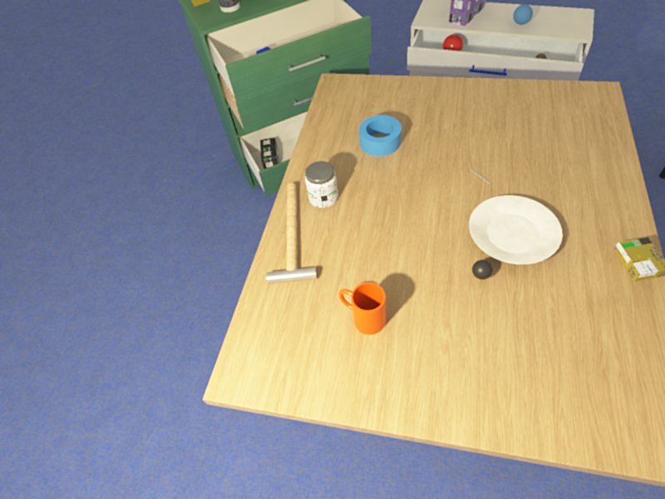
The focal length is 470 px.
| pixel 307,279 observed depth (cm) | 105.4 |
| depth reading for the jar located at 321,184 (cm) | 112.1 |
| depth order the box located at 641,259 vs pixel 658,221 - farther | pixel 658,221 |
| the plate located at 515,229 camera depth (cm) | 108.5 |
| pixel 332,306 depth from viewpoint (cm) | 101.7 |
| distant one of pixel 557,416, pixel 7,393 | pixel 7,393 |
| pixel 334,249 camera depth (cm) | 110.8 |
